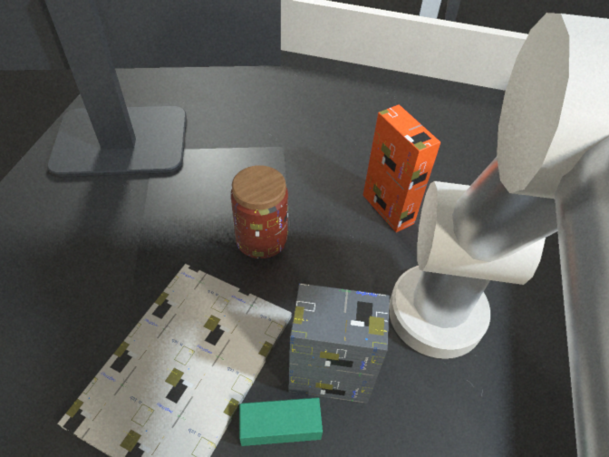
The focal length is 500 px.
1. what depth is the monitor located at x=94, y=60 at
28.6 inches
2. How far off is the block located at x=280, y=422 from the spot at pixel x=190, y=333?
6.6 inches
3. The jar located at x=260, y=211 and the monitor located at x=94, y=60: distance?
13.4 inches
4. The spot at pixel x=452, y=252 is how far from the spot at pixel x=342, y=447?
10.4 inches
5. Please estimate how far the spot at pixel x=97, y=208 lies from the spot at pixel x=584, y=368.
29.1 inches
